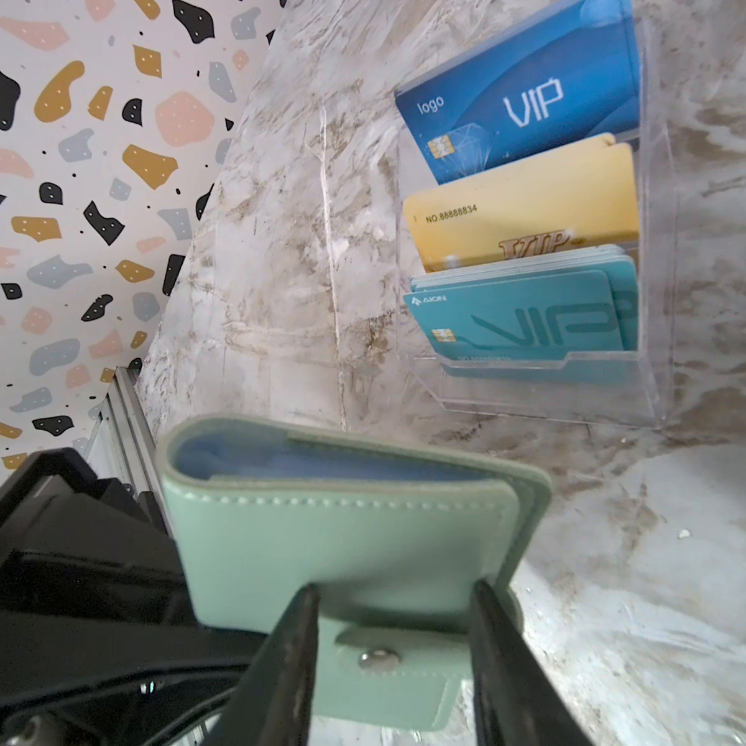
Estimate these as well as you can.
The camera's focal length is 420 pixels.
If the small mint-green faux-leather folding wallet were picked up and set down at the blue credit card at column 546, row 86, which way would it have moved across the image: left or right?
A. right
B. left
A
The gripper should steer clear of the blue credit card. Does that mean moving down or up in the image?
A. up
B. down
B
Which is it for the small mint-green faux-leather folding wallet to reach the blue credit card: farther from the camera, or closer to it?
A. closer
B. farther
B
To place the small mint-green faux-leather folding wallet at the blue credit card, would a person move it down or up in the picture?
A. up
B. down
A
